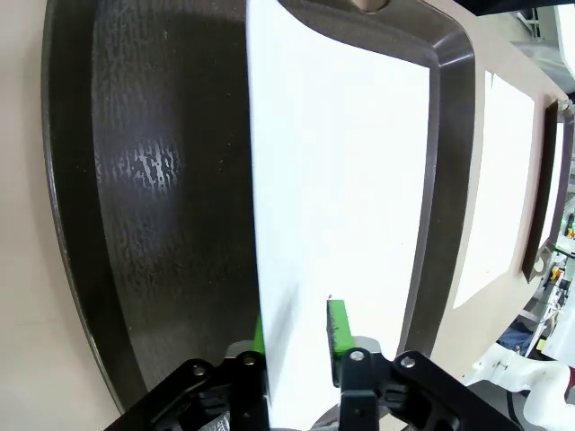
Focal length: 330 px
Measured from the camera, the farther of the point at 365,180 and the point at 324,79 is the point at 365,180.
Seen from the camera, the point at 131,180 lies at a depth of 5 inches.
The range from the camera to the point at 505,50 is 12 inches.
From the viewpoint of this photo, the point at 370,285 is 9 inches away.
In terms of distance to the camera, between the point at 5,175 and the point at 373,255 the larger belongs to the point at 373,255.
